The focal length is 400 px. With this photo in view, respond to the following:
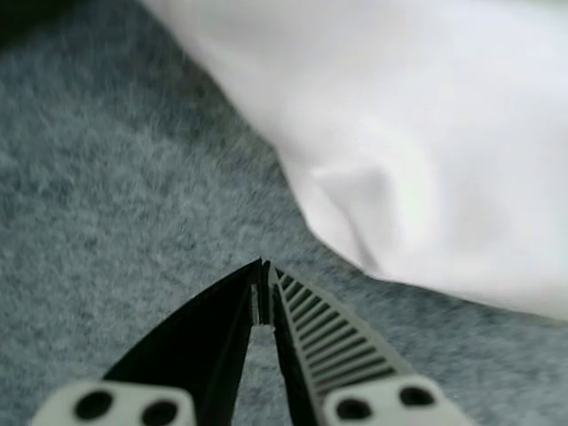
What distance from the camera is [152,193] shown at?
160mm

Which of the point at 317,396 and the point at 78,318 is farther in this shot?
the point at 78,318

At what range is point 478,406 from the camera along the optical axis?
204mm

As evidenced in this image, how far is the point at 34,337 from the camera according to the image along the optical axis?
190 mm

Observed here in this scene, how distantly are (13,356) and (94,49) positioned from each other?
0.152 m

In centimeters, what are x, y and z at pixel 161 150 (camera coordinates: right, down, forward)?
(-4.4, -2.3, 15.3)

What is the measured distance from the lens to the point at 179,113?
0.483 ft

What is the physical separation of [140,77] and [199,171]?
39 mm

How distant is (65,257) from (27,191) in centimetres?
3.2

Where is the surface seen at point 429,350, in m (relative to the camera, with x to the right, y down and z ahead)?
(0.070, 0.064, 0.186)

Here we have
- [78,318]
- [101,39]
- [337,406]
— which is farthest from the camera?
[78,318]

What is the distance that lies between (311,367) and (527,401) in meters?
0.178

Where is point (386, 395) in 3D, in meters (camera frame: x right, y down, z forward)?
(0.020, 0.034, 0.075)

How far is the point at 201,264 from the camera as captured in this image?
0.566 ft

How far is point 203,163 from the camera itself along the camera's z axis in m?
0.156

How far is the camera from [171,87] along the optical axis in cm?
14.4

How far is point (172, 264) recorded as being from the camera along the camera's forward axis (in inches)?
6.82

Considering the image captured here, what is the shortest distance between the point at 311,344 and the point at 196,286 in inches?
3.74

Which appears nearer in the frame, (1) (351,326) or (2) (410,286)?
(1) (351,326)

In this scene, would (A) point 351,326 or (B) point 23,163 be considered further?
(B) point 23,163

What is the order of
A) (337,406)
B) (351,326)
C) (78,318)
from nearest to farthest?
(337,406) → (351,326) → (78,318)

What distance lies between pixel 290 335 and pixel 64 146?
11.4 cm

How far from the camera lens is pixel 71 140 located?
0.152 metres
